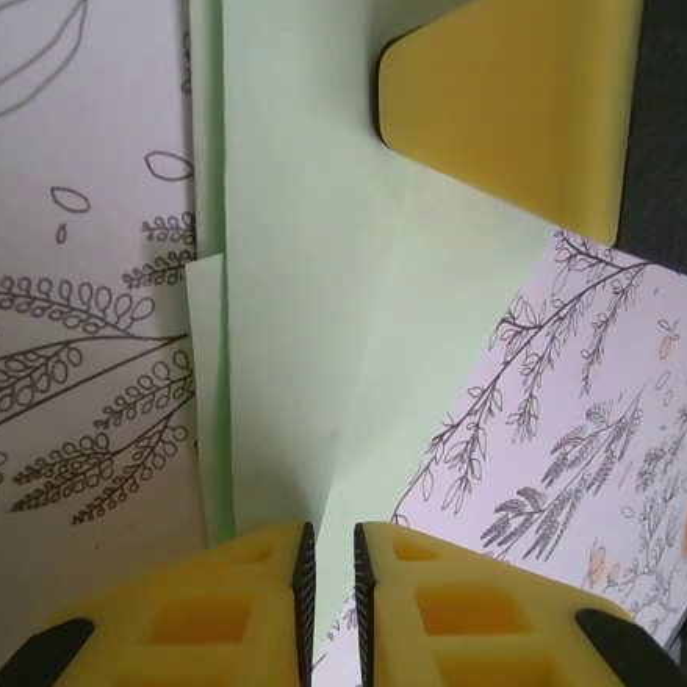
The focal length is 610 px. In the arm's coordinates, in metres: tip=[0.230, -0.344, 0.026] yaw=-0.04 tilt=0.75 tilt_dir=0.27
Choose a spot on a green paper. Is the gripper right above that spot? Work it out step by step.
Green paper: at (204, 276)
Going straight down, the gripper lands at: (293, 521)
Gap right in the image ≈ -0.014 m
Gap up in the image ≈ 0.042 m
Image right, in the arm's axes = (cos(yaw), sin(yaw)) = (cos(-0.04), sin(-0.04)) = (0.999, -0.040)
Image up, in the arm's axes = (-sin(yaw), cos(yaw)) = (0.040, 0.999)
Move = gap right × image right + gap up × image up = -0.014 × (0.999, -0.040) + 0.042 × (0.040, 0.999) = (-0.012, 0.043) m
New position = tip + move = (0.230, -0.344) + (-0.012, 0.043) = (0.218, -0.301) m
Distance to move = √((-0.012)² + 0.043²) = 0.045 m
Lined up (within 0.02 m)? 0.045 ≥ 0.02, so no
